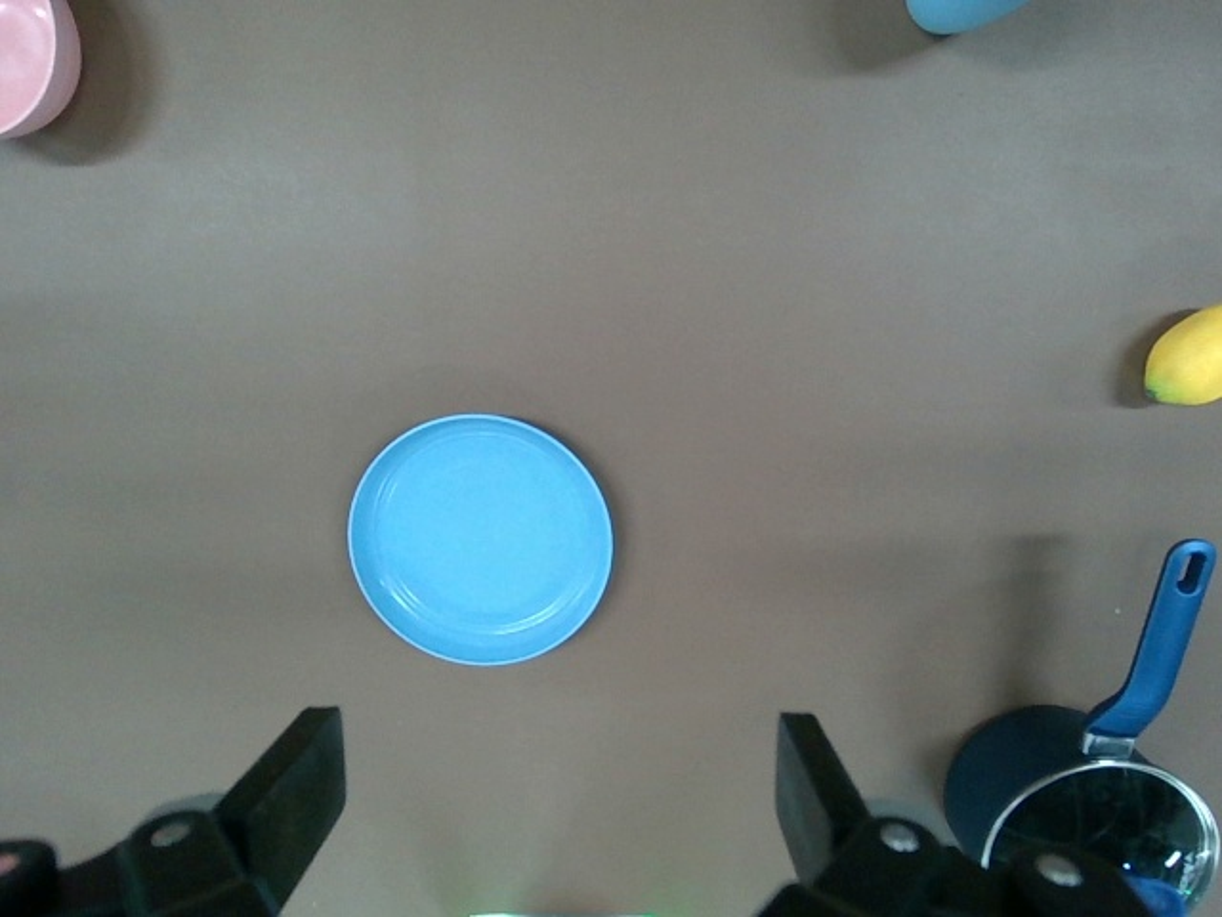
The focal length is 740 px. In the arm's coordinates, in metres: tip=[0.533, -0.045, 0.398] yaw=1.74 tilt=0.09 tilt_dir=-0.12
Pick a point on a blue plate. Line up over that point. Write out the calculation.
Blue plate: pixel (482, 539)
Where the gripper would land: (609, 432)
Error right in the picture ≈ -0.100 m
Error up in the picture ≈ -0.081 m
Picture right, in the arm's axes = (cos(yaw), sin(yaw)) = (cos(1.74), sin(1.74)) = (-0.168, 0.986)
Picture up, in the arm's axes = (-sin(yaw), cos(yaw)) = (-0.986, -0.168)
Move = error right · picture right + error up · picture up = -0.100 · (-0.168, 0.986) + (-0.081) · (-0.986, -0.168) = (0.097, -0.085) m
New position = tip + move = (0.533, -0.045) + (0.097, -0.085) = (0.630, -0.130) m
Distance to move = √(0.097² + (-0.085)²) = 0.129 m
Lined up already (within 0.02 m)? 0.129 ≥ 0.02, so no
